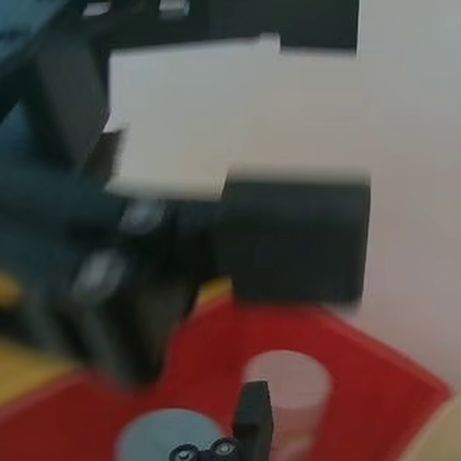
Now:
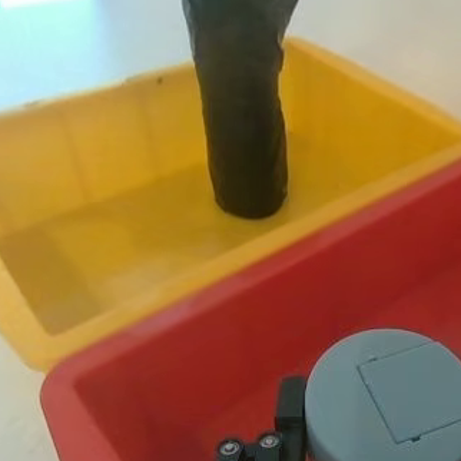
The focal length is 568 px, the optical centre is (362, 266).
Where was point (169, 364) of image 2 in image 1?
[19, 437]
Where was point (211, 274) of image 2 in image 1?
[52, 371]
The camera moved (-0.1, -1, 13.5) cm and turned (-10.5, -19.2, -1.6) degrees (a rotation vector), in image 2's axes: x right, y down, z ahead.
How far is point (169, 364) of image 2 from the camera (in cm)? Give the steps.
Match in image 1: (19, 437)
Lens distortion: too large to triangulate
Depth ≈ 21.0 cm
